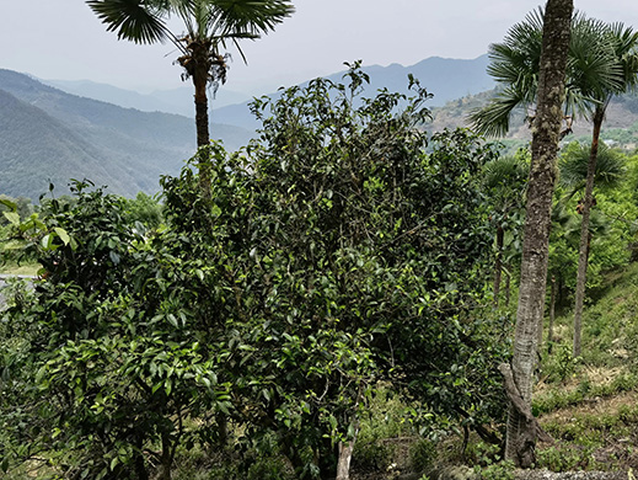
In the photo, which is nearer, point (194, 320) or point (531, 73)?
point (194, 320)

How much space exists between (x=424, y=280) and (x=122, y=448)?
3.18 meters

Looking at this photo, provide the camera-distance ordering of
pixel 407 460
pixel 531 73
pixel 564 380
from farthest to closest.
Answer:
1. pixel 564 380
2. pixel 531 73
3. pixel 407 460

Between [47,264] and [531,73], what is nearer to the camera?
[47,264]

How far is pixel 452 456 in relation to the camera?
20.2 feet

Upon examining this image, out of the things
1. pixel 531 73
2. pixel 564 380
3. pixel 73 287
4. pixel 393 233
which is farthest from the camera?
pixel 564 380

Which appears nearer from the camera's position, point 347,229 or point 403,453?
point 347,229

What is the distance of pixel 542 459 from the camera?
4877mm

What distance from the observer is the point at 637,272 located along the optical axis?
26.2m

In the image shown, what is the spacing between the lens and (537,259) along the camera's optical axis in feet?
15.9

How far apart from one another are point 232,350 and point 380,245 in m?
1.89

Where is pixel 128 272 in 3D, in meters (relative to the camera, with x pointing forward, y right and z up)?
(4.66, -1.83, -0.31)

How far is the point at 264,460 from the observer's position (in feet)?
25.4

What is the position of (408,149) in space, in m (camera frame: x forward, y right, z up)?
(5.51, 1.04, 1.05)

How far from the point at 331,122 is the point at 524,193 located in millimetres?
2419

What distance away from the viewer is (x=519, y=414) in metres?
4.86

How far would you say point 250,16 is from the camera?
8.00 metres

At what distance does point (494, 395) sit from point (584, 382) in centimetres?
530

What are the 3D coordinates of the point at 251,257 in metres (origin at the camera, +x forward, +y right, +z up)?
(4.64, -0.65, -0.17)

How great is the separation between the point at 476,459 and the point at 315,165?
4.04m

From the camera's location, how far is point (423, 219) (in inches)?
219

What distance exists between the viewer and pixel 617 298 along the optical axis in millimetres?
23740

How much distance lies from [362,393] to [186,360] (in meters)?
1.61
